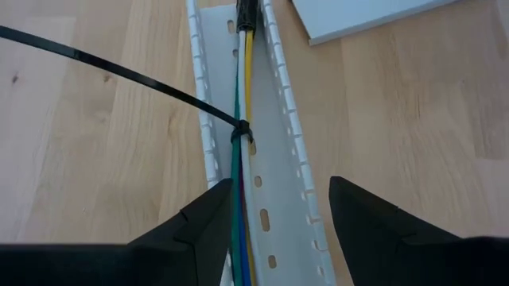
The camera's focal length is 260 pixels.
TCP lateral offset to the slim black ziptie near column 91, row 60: 79 millimeters to the left
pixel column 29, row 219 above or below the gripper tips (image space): below
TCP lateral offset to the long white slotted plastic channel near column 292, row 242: 11 millimeters to the right
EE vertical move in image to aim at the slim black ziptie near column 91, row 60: up
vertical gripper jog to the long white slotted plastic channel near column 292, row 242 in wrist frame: 52 millimeters down
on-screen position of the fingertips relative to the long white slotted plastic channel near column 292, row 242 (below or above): above
